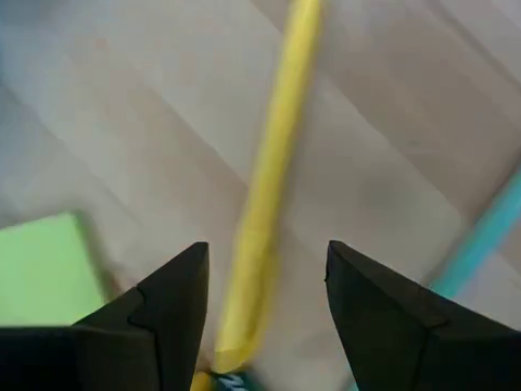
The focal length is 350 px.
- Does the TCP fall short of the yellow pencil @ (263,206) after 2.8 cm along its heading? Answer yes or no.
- no
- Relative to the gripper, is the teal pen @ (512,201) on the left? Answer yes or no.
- no
